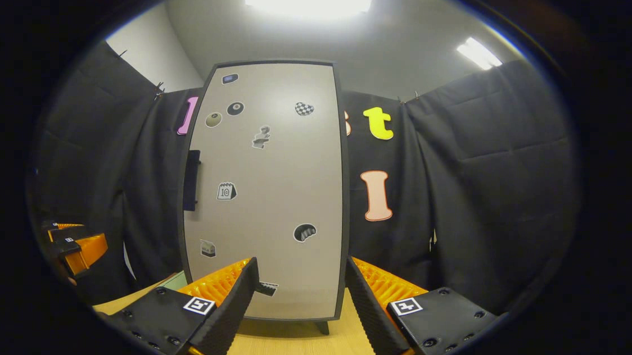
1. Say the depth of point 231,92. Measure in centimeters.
38.4 cm
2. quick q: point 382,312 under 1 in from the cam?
nope
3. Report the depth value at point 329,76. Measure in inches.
16.7 in
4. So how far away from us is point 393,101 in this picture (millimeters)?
1086 mm
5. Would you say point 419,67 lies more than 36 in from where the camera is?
yep
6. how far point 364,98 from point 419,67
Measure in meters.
1.557 m
